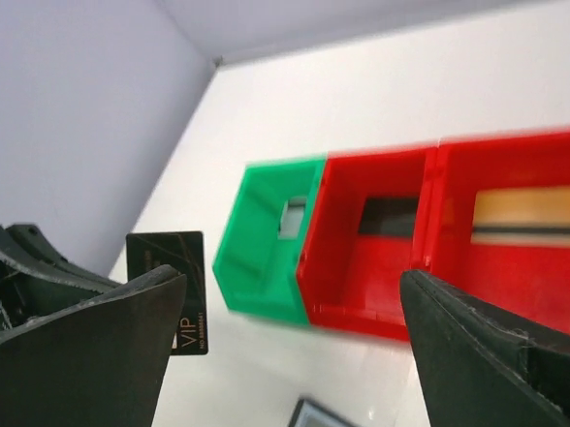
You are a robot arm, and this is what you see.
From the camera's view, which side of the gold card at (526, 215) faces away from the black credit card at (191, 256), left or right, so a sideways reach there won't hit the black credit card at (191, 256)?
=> Right.
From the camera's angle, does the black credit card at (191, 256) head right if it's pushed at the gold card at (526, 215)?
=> Yes.
